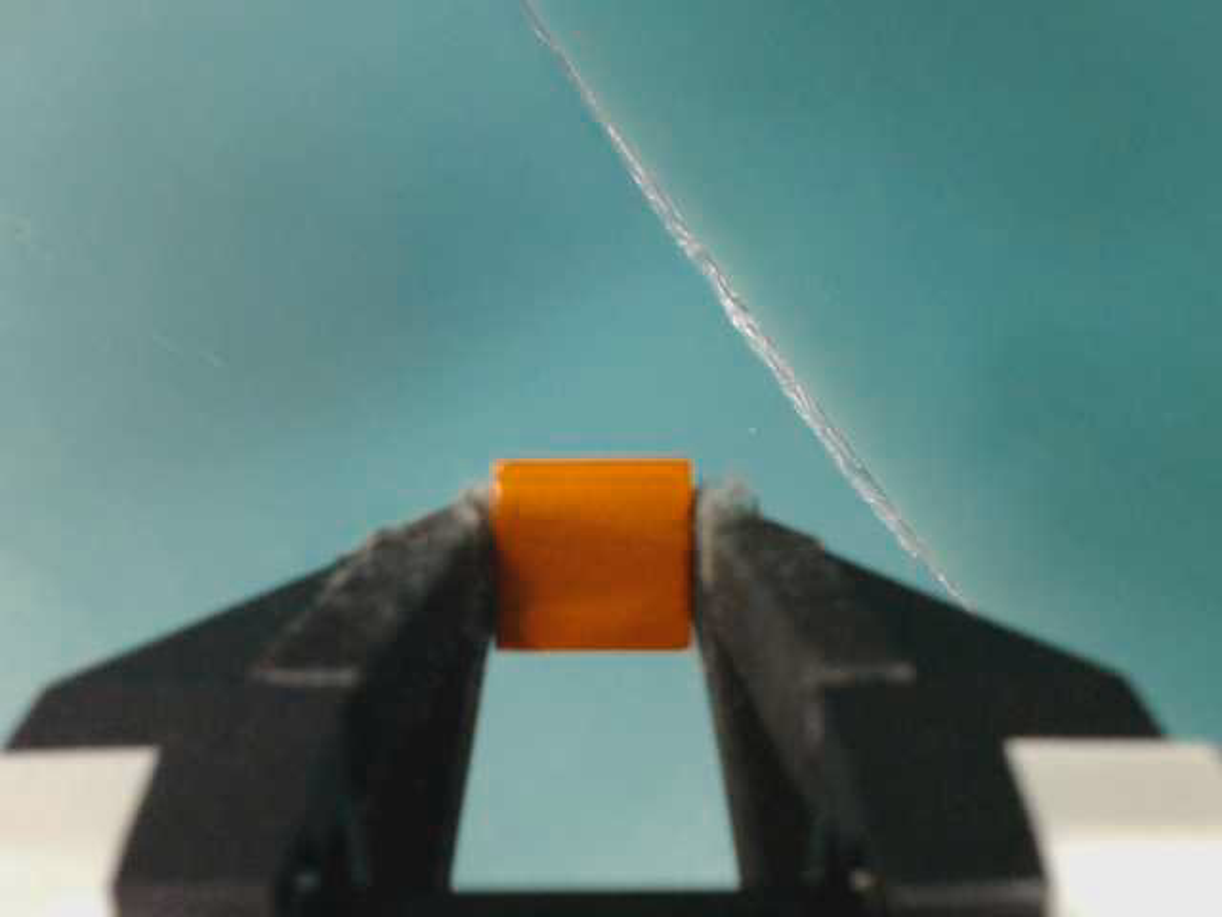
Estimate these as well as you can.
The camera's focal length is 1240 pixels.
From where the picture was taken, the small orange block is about 14.0 cm away.
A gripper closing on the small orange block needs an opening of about 2.2 cm.
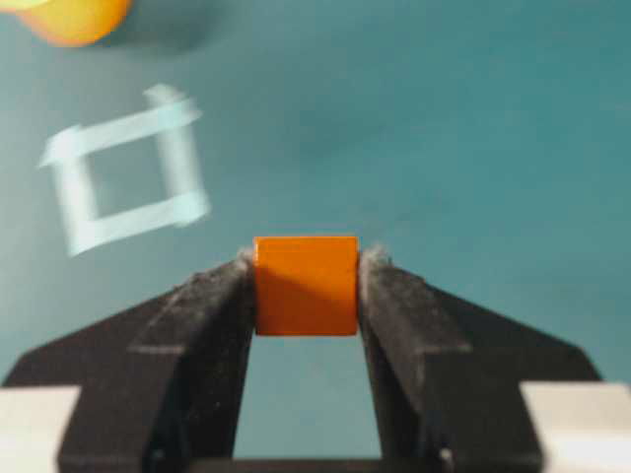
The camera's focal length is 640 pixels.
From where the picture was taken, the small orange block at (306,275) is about 14.0 cm away.
